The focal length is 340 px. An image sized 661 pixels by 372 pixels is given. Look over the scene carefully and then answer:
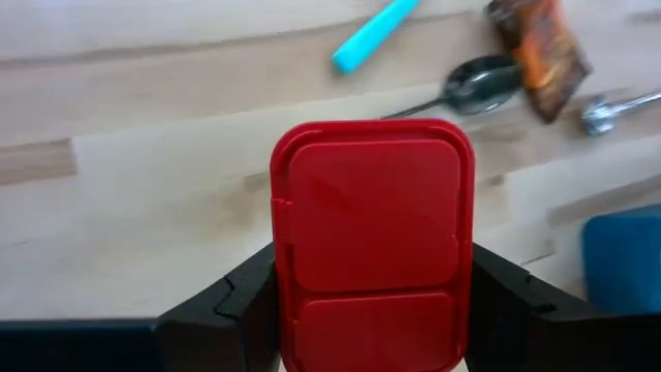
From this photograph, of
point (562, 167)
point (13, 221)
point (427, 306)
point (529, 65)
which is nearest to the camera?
point (427, 306)

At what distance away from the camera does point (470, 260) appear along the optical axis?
0.263 ft

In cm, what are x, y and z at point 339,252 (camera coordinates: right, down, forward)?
(0.1, 1.4, 7.5)

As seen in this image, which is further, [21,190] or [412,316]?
[21,190]

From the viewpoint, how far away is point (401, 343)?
0.261ft

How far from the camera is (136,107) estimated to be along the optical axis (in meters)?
0.21

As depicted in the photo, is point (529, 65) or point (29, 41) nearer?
point (29, 41)

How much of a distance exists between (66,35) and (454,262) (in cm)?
25.2

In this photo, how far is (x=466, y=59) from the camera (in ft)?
0.94

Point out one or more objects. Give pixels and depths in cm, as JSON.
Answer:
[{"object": "red lid", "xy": [373, 243], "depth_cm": 7.5}]

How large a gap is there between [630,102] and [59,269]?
0.51 meters

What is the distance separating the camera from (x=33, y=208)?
19.7 centimetres

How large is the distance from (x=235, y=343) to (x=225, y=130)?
190 millimetres

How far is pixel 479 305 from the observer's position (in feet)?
0.25

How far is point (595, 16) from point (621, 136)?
12.6cm

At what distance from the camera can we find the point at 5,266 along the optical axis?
193 millimetres

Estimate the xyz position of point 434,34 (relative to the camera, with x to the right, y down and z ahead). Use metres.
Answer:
(0.084, -0.129, 0.277)

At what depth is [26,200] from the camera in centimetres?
19.6
